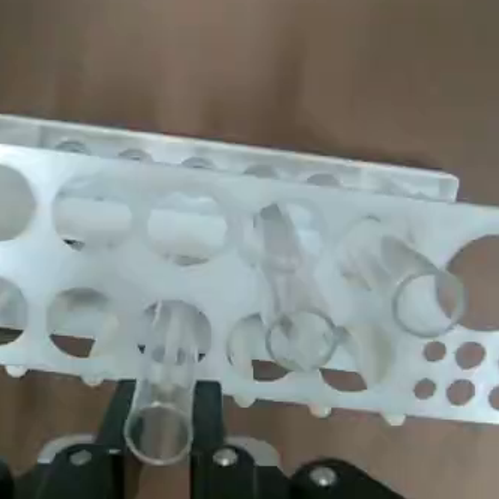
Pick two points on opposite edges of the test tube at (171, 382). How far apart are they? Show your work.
True span ≈ 1.4 cm
Opposite edges: (137, 380), (195, 385)
Span in pixels = √((195 − 137)² + (385 − 380)²) = 58 px
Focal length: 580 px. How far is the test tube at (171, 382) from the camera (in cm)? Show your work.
Depth = focal length × true span / span in pixels = 580 × 1.4 / 58 = 14.0 cm
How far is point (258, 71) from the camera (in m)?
0.25
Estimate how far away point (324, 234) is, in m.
0.17
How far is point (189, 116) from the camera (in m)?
0.26
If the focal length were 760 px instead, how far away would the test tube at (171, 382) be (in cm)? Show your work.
Depth = focal length × true span / span in pixels = 760 × 1.4 / 58 = 18.3 cm
